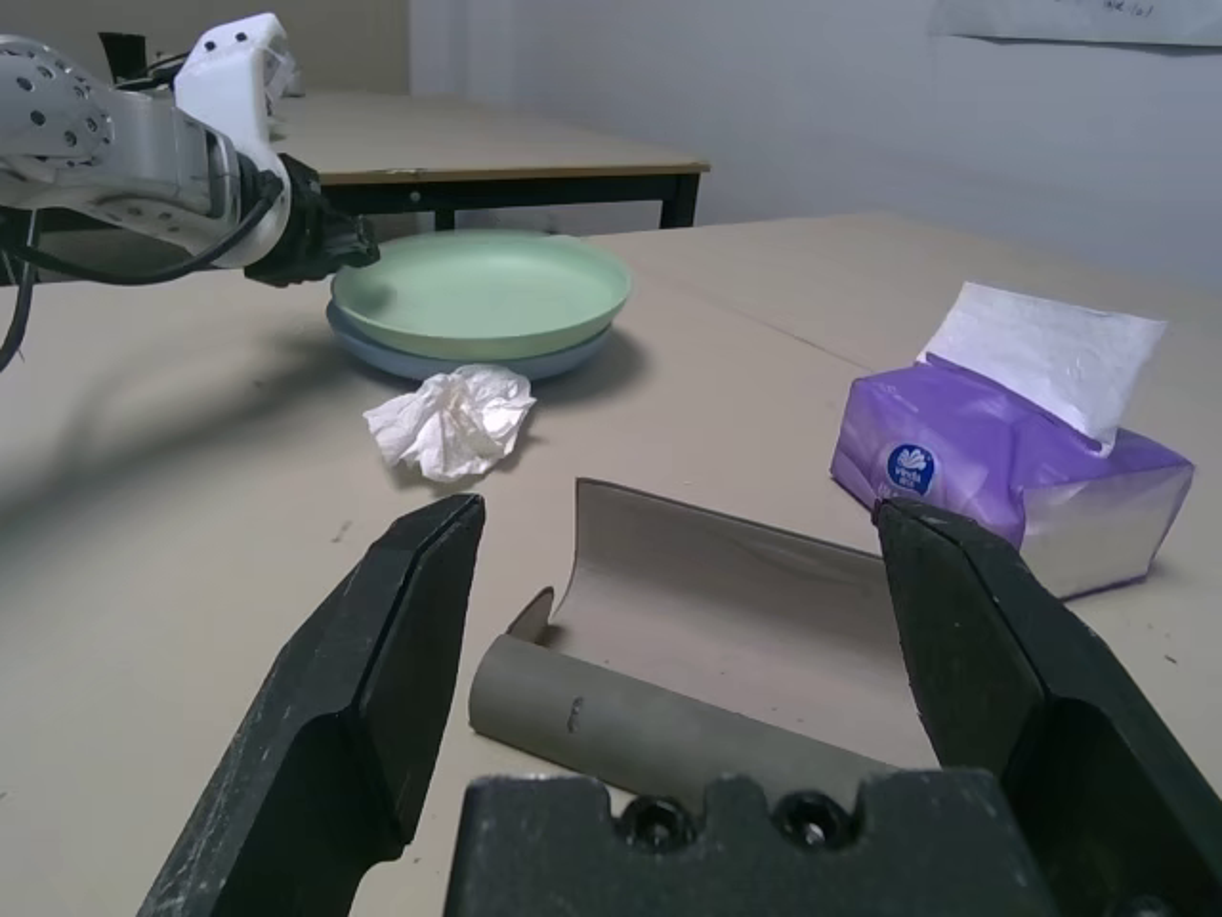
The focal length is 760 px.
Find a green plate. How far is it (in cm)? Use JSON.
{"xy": [482, 295], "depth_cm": 56.7}
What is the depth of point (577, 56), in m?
2.199
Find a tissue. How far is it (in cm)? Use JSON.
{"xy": [451, 428], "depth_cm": 37.0}
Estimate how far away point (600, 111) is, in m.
2.172
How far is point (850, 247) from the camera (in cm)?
94.3
